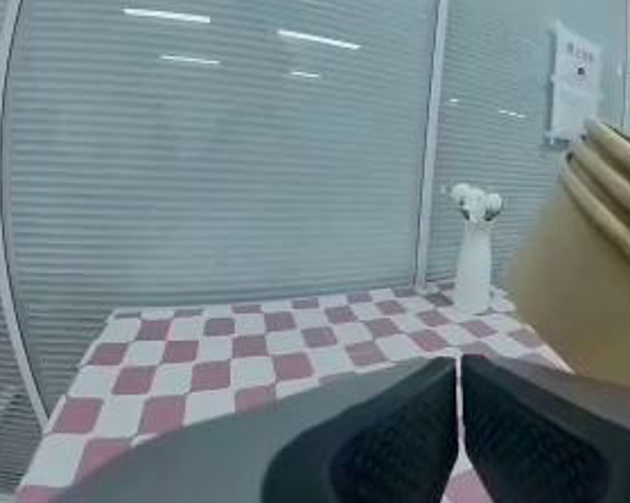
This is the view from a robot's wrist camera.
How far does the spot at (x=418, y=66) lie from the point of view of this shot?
The distance from the camera to the spot at (x=418, y=66) is 83.0 centimetres.
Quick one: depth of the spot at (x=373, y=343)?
From where the picture was taken, the spot at (x=373, y=343) is about 69.1 centimetres away.
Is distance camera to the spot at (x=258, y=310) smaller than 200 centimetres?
Yep.
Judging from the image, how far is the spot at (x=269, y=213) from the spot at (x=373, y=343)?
The spot at (x=373, y=343) lies at a distance from the spot at (x=269, y=213) of about 40.1 centimetres.
